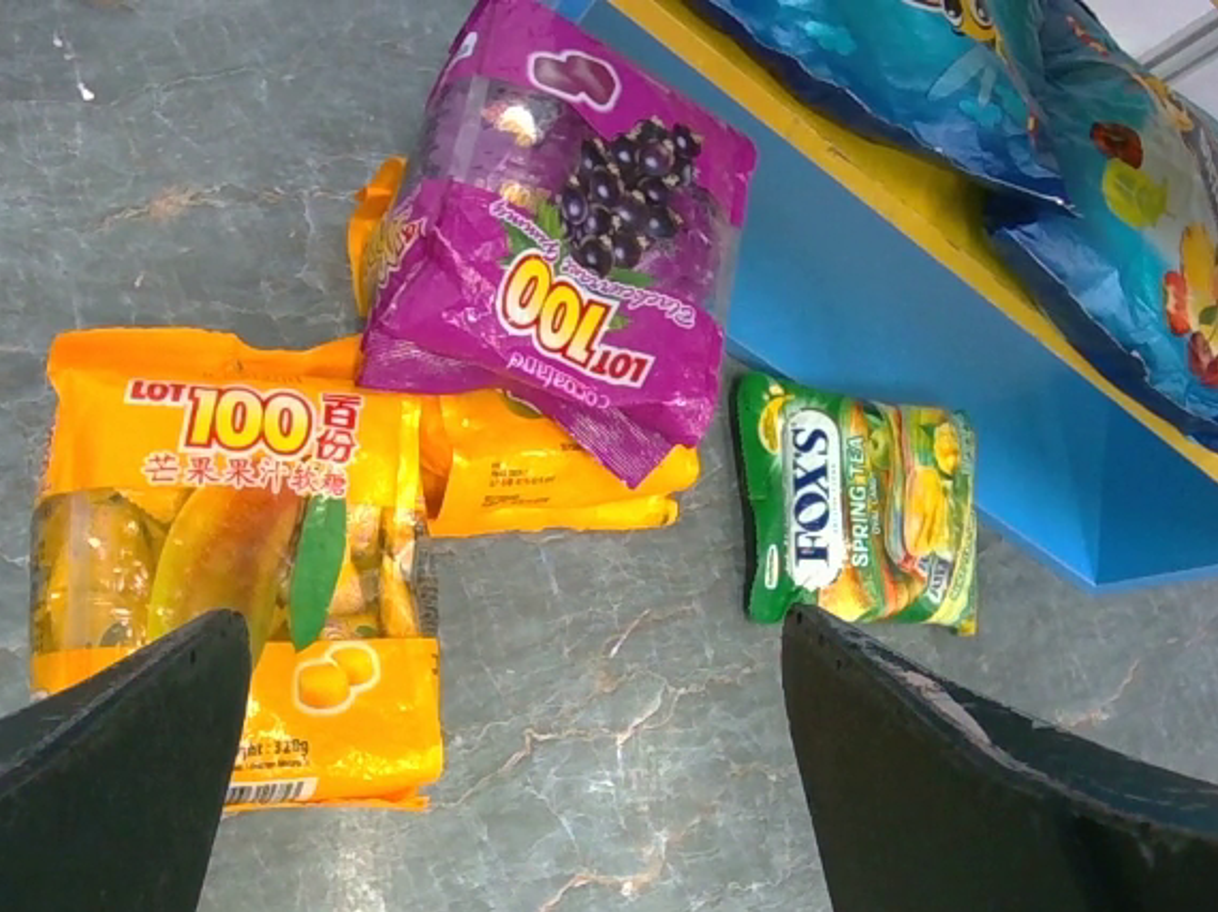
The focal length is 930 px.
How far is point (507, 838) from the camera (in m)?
0.394
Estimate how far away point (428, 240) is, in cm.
30.5
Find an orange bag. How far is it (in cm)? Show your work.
Position in the image: (227, 500)
Edge pixels: (35, 568), (415, 568)
Apparent size = 415 - 35 = 380 px
Actual size ~ 12.8 cm
Depth = focal length * actual size / apparent size = 930 * 12.8 / 380 = 31.3 cm
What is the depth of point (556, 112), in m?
0.336
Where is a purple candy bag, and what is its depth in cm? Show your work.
Position in the image: (567, 212)
Edge pixels: (409, 177), (726, 294)
Apparent size = sqrt((726 - 409)**2 + (294 - 177)**2) = 338 px
Actual size ~ 13.0 cm
Depth = focal length * actual size / apparent size = 930 * 13.0 / 338 = 35.8 cm
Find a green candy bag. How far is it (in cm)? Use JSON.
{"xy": [857, 468], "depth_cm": 50.5}
